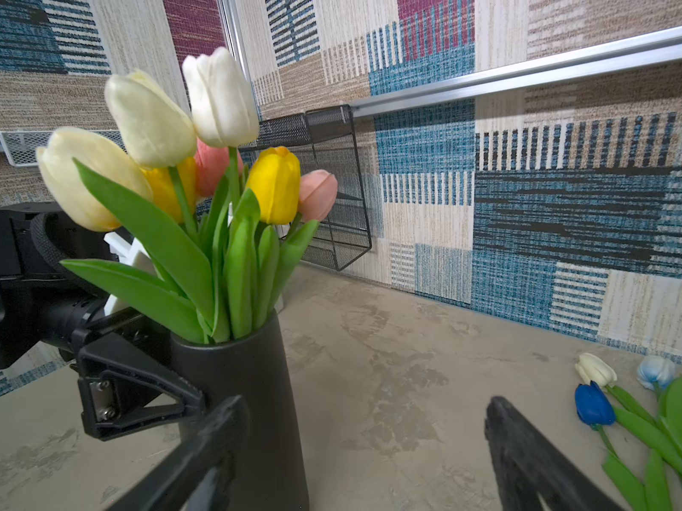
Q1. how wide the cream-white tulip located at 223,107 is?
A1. 0.030 m wide.

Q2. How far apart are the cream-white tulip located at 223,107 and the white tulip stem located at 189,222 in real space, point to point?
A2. Roughly 0.063 m.

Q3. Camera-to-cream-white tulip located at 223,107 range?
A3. The cream-white tulip located at 223,107 sits about 0.144 m away.

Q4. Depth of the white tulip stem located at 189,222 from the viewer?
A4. The camera is 0.164 m from the white tulip stem located at 189,222.

